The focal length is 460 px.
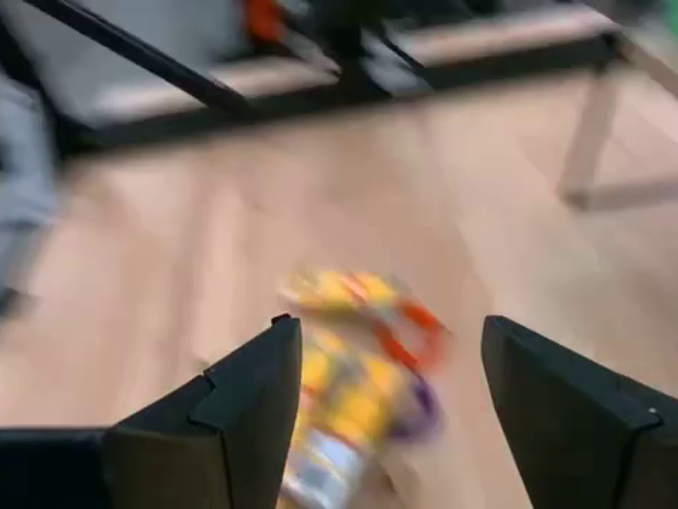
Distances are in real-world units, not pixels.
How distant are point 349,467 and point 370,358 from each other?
0.070 metres

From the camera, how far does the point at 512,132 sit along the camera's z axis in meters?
0.496

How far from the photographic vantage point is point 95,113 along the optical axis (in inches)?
24.31

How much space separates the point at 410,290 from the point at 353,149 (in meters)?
0.216

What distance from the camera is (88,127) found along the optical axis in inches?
23.16

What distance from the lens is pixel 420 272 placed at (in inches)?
14.77

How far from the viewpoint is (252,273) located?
40.2 cm

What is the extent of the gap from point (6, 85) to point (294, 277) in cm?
40.2

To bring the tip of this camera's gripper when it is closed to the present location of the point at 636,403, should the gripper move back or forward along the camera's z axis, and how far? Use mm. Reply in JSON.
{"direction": "back", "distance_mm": 46}

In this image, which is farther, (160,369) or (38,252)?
(38,252)

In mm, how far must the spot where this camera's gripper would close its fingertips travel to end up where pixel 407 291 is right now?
257

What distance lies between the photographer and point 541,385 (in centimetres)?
7.8

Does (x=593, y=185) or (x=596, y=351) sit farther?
(x=593, y=185)

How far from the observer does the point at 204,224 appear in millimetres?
461

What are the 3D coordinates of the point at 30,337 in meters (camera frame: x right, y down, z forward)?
(-0.259, 0.069, 0.386)

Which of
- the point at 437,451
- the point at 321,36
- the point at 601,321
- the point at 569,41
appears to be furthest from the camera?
the point at 569,41

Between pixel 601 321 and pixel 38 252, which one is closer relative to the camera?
pixel 601 321

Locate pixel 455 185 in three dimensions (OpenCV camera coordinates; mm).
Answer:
(114, -67, 445)

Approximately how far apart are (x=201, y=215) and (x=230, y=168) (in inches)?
3.16

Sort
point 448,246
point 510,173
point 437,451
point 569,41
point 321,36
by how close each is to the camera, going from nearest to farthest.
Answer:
1. point 437,451
2. point 448,246
3. point 510,173
4. point 321,36
5. point 569,41

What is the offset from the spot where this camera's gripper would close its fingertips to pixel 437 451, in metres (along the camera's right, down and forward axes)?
(0.047, 0.099, 0.164)

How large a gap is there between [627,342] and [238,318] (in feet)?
0.929

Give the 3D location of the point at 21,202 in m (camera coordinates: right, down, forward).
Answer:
(-0.355, -0.058, 0.516)

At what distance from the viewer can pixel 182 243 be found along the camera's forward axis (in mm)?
443

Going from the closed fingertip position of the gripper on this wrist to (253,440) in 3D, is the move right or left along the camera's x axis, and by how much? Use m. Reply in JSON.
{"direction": "left", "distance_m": 0.026}

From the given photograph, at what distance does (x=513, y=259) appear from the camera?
1.210 feet

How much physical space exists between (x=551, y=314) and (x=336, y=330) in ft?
0.515
